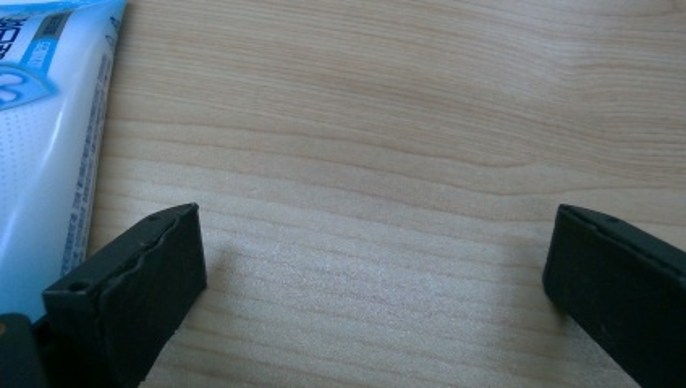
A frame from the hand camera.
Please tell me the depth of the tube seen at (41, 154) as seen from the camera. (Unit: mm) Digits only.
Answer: 90
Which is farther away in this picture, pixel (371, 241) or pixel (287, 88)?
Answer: pixel (287, 88)
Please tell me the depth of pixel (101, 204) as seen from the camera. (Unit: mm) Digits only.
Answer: 108
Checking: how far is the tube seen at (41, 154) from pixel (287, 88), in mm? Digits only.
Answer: 75
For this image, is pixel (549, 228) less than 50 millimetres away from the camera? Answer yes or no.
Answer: no
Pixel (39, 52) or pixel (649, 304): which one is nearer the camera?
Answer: pixel (649, 304)
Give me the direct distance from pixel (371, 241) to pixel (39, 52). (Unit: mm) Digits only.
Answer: 118
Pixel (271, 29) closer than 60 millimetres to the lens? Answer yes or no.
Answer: no
